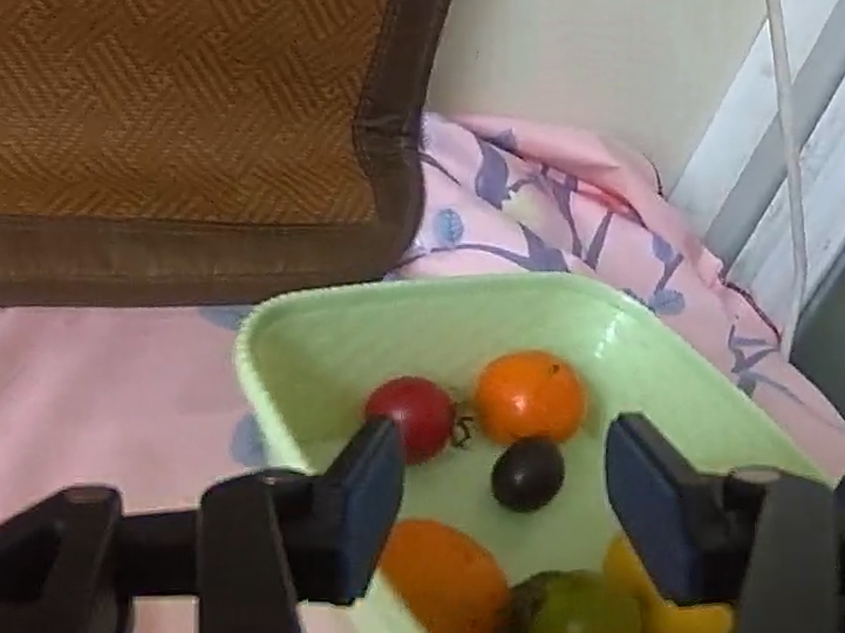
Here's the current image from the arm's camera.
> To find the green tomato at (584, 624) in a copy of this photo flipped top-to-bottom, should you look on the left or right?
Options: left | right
right
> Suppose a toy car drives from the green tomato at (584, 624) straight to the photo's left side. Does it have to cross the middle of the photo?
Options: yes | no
yes
